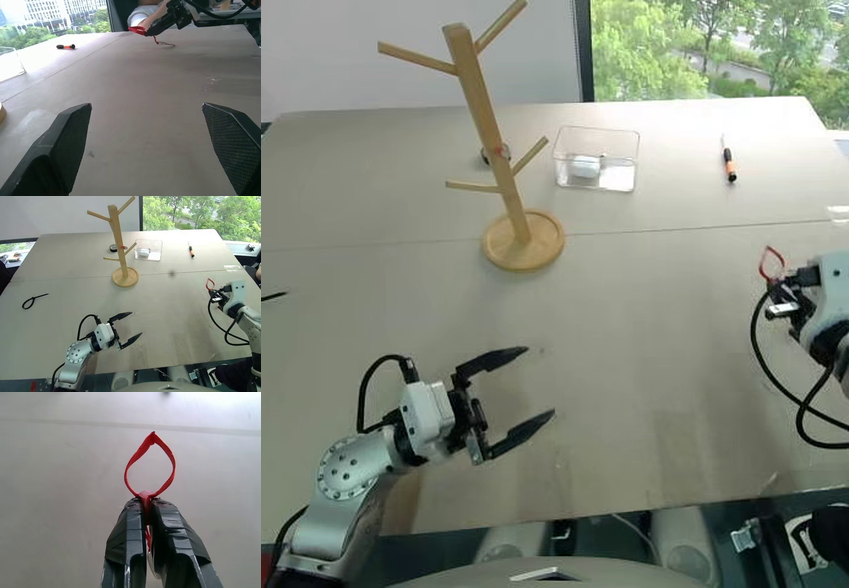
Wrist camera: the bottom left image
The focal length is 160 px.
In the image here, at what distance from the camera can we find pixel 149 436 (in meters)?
0.087

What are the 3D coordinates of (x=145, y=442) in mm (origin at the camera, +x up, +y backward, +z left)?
(26, -91, -10)

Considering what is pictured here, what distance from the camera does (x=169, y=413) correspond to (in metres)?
0.261

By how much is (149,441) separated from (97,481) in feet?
0.331

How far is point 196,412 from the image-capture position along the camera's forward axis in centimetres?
26.2

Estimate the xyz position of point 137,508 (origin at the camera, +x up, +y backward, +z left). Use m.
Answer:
(-0.009, -0.077, -0.005)

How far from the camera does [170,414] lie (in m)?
0.258

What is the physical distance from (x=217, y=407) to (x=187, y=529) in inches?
11.43

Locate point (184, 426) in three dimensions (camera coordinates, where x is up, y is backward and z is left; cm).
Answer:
(9.6, -24.0, -8.5)

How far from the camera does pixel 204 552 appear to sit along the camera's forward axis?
0.060m

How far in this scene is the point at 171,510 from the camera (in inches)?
2.96

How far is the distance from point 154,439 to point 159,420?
0.609 ft

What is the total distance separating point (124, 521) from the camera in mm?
68

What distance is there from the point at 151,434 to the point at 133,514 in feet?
0.147

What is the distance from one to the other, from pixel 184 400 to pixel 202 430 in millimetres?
88

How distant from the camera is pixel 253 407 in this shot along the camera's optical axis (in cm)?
27.0

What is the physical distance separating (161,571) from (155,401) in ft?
0.957

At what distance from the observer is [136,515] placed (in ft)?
0.235
